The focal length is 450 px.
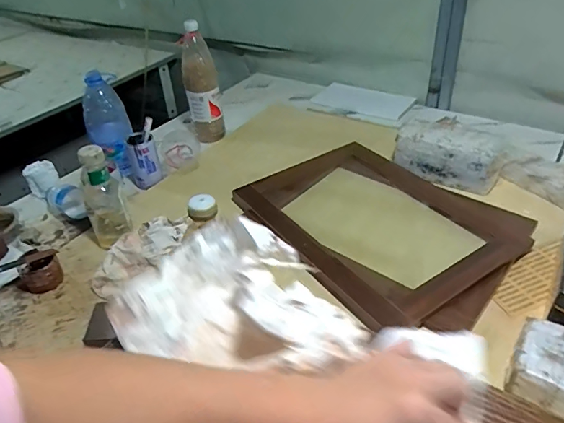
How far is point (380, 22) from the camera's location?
1.38 metres

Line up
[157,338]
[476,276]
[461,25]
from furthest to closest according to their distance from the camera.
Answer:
[461,25]
[476,276]
[157,338]

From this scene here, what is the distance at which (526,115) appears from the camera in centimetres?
126.2

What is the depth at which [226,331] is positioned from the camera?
0.44 m

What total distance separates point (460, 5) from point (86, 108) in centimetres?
96.0

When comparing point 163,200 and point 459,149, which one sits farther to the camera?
point 163,200

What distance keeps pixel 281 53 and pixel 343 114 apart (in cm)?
47.1

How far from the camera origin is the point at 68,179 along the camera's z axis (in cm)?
109.5

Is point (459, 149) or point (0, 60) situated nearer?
point (459, 149)

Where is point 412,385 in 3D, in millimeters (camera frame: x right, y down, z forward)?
(98, 131, 337)

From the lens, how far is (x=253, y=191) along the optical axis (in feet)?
3.17

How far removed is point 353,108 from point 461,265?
2.302 feet

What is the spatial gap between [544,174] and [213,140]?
0.82 metres

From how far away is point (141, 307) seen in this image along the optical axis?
44.0cm

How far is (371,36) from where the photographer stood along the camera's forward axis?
1.41m

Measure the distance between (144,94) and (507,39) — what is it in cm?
117.7

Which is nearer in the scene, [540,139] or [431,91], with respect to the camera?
[540,139]

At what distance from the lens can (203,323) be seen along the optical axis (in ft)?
1.42

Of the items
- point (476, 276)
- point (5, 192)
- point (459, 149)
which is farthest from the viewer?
point (5, 192)

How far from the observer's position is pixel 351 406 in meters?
0.33

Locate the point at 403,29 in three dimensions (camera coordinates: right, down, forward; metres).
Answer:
(0.375, -0.562, 1.384)

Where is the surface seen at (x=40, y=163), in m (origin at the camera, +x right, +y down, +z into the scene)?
(-0.566, -0.112, 1.050)

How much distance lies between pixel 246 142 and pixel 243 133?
0.148 ft
